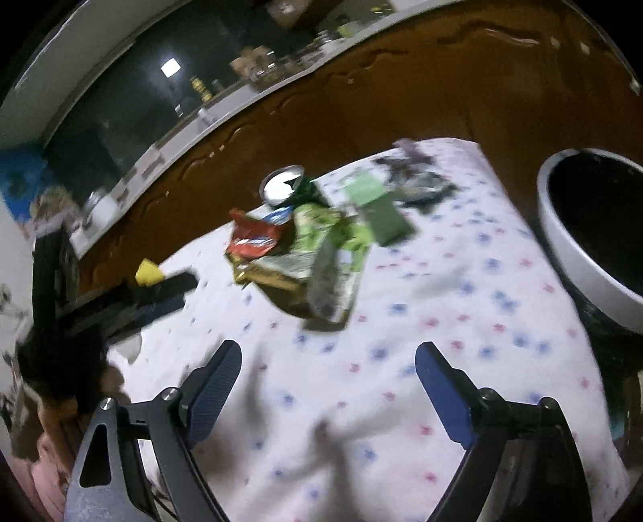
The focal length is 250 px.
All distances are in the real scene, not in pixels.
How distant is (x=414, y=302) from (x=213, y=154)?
1407mm

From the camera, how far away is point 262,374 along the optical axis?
192mm

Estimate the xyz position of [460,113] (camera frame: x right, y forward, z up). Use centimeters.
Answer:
(40.5, 54.3, 48.8)

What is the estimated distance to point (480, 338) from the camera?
0.125 meters

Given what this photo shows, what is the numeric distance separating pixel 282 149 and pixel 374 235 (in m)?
1.308

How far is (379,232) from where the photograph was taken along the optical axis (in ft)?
0.729

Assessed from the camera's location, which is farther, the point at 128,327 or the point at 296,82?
the point at 296,82

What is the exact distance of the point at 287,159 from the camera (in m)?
1.334

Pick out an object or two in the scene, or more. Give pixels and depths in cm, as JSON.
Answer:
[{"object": "can", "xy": [281, 187], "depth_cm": 25.9}, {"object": "orange bag", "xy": [253, 241], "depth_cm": 21.8}, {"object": "green wrapper", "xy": [322, 229], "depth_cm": 23.1}, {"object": "carton", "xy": [378, 205], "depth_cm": 20.5}]

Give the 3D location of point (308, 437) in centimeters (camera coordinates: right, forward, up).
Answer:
(-1.1, 13.6, -10.5)

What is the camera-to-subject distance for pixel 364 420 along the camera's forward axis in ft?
0.422

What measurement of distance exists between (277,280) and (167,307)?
5.14 inches

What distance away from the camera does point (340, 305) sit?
0.651 feet

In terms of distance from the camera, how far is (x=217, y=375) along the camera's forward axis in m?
0.088

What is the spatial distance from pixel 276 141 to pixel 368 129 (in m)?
0.526

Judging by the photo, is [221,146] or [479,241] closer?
[479,241]

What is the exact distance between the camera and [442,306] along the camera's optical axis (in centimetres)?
15.5
